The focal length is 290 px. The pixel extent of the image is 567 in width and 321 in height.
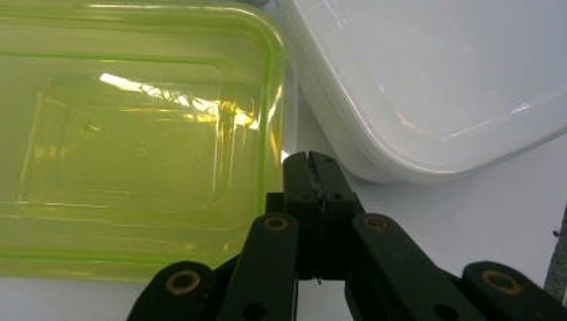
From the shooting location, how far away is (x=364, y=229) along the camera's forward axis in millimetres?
69

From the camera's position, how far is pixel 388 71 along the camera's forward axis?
173 millimetres

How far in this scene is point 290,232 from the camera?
6.9cm

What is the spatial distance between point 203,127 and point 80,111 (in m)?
0.069

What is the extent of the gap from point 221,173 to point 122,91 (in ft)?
0.241

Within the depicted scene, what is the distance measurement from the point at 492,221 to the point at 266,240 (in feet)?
0.510

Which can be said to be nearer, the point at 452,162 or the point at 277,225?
the point at 277,225

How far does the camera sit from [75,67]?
0.164m

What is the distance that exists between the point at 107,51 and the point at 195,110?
0.063m

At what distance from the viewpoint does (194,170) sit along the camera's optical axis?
0.155 metres

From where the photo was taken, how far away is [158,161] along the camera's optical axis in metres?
0.155

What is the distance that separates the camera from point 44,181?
15.0cm

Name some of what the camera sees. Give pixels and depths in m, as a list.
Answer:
- tub (134, 134): 0.158 m
- white lid (428, 80): 0.171 m

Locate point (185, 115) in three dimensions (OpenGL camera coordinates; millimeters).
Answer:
(-54, 25, -161)

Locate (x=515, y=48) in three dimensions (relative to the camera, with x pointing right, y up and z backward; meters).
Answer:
(0.144, 0.069, -0.178)

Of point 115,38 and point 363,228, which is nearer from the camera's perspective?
point 363,228

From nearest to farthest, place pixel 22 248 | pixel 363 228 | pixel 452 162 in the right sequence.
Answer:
pixel 363 228, pixel 452 162, pixel 22 248

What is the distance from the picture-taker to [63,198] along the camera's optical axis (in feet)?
0.485
